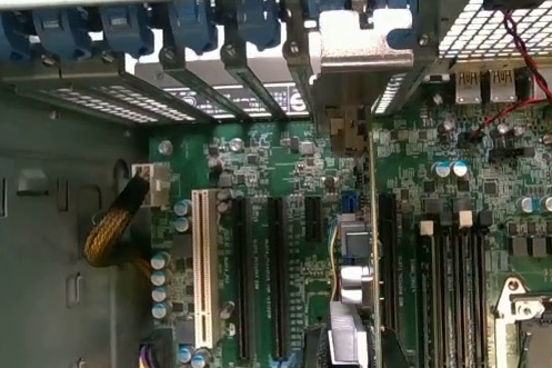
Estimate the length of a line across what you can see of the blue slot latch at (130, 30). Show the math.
Real span ≈ 1.3 cm
Edge pixels: (105, 35), (149, 27)
Apparent span = √((149 − 105)² + (35 − 27)²) = 45 px
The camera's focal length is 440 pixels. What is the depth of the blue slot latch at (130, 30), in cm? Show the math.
Distance = focal length × real span / apparent span = 440 × 1.3 / 45 = 12.7 cm
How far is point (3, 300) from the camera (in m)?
0.153
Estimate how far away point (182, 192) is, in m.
0.252
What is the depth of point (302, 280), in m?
0.247
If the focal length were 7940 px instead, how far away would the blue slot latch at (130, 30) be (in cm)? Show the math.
Distance = focal length × real span / apparent span = 7940 × 1.3 / 45 = 229.4 cm
